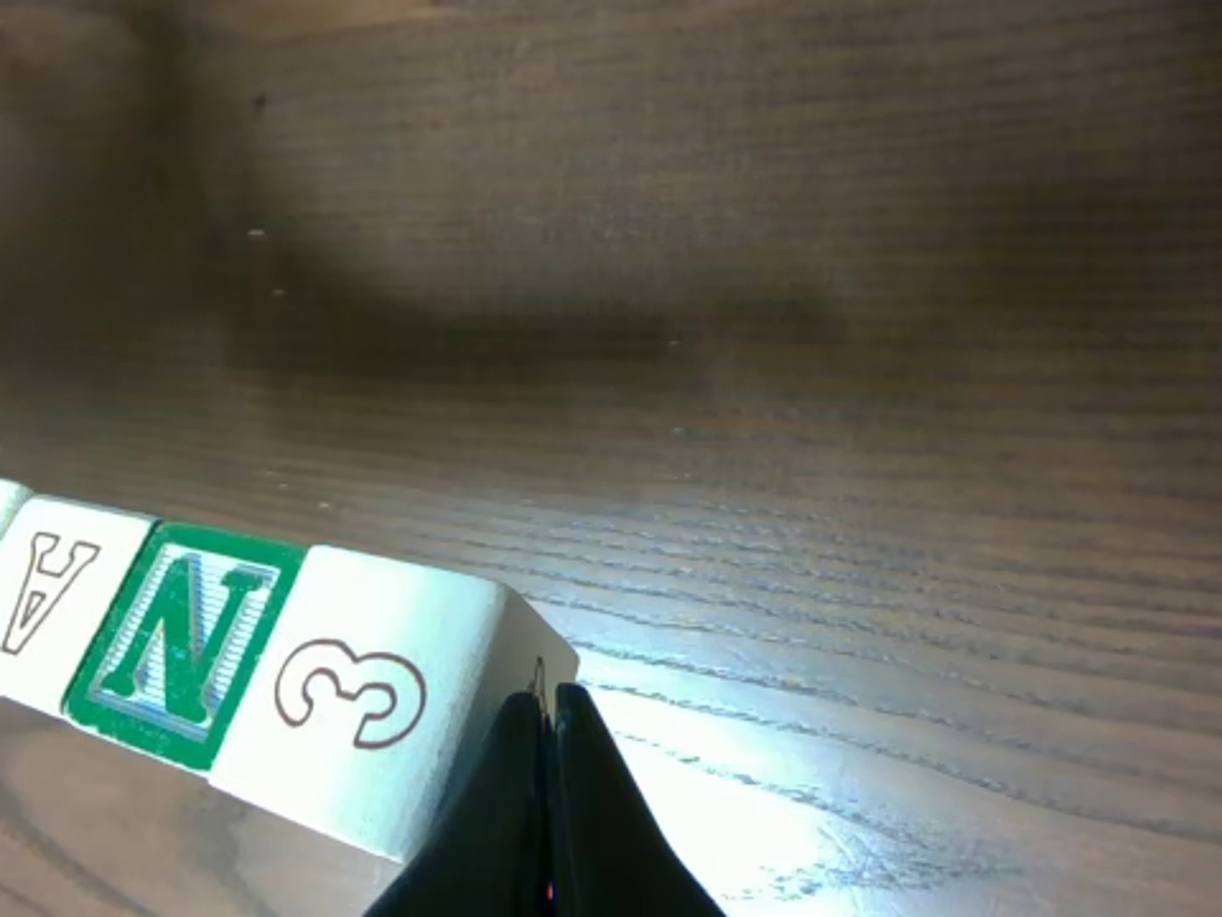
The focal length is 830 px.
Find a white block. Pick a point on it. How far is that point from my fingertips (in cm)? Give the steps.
Where the fingertips would meet: at (523, 758), depth ≈ 9.5 cm
White block: at (406, 648), depth ≈ 9.4 cm
Ahead = object depth - fingertip depth = 9.4 - 9.5 = -0.1 cm
Right of the fingertips ≈ -1.3 cm
Down from the fingertips ≈ -1.3 cm
Distance = sqrt(ahead^2 + right^2 + down^2) = sqrt((-0.1)^2 + (-1.3)^2 + (-1.3)^2) = 1.8 cm
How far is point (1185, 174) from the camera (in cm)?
15.0
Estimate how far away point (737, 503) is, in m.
0.180
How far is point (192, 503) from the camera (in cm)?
23.1
